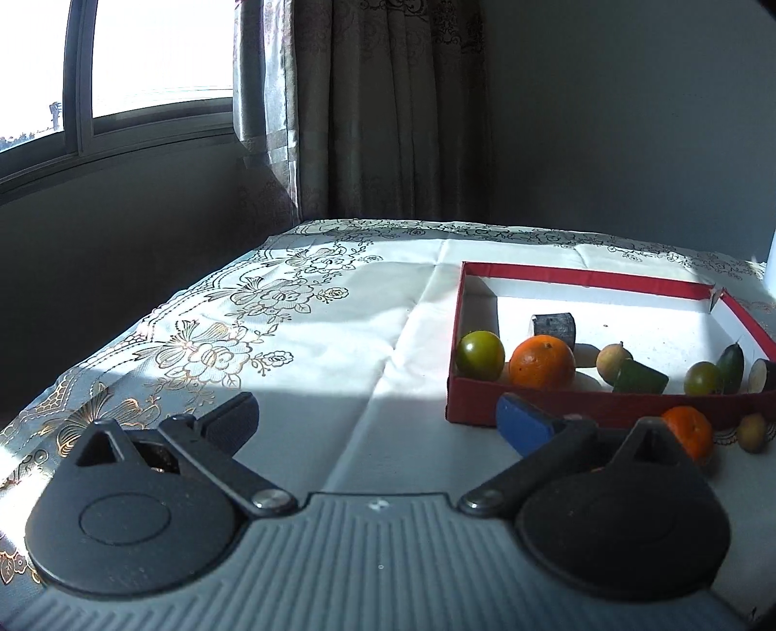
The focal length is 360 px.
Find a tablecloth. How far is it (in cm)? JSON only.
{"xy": [311, 350], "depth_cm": 28.4}
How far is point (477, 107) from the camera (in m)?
1.137
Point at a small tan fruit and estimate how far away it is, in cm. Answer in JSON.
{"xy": [614, 362], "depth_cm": 20.6}
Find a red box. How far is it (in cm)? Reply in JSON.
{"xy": [597, 406], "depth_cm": 16.9}
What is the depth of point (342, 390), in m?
0.239
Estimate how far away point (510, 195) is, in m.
1.234
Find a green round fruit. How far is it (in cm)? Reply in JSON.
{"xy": [480, 356], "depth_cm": 21.6}
